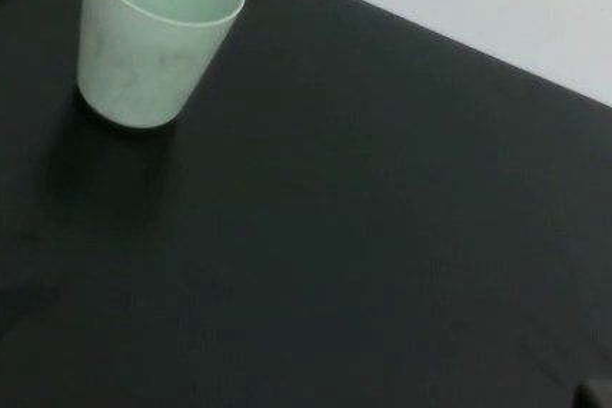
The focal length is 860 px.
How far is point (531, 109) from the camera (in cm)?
61.5
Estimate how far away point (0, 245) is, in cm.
38.9
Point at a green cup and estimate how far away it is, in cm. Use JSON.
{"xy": [153, 23], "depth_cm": 39.6}
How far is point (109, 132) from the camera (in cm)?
45.6
